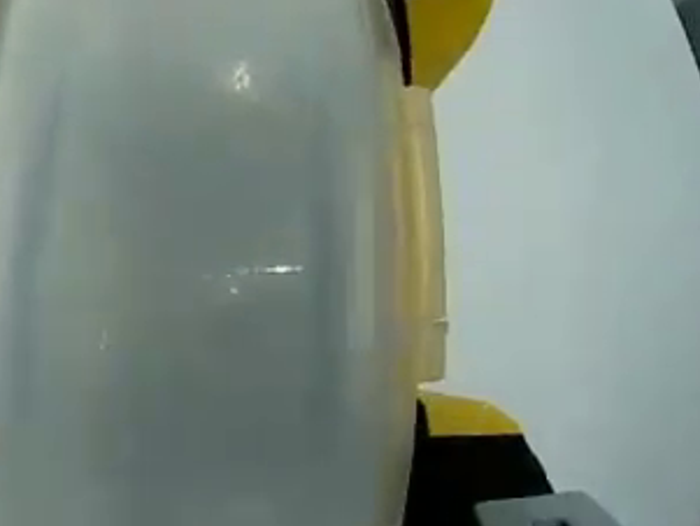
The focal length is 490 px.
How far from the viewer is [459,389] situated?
6.85 inches

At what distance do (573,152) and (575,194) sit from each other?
18mm

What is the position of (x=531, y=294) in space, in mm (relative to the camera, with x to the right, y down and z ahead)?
(72, 15, 185)

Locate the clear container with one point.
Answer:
[166, 268]

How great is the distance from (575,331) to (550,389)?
2.5cm

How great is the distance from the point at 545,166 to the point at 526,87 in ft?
0.114

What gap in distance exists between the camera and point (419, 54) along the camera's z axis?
0.118 m

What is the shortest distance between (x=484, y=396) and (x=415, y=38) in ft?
0.412

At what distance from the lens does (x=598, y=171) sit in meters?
0.202

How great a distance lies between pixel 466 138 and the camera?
18.7cm

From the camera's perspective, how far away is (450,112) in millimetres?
186

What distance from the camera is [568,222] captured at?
0.193m

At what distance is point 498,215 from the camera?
0.185 m

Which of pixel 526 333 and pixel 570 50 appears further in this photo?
pixel 570 50

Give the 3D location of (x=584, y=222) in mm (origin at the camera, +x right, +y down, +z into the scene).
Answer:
(103, -12, 196)

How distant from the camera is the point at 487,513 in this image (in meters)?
0.077

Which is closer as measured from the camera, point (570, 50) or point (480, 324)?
point (480, 324)
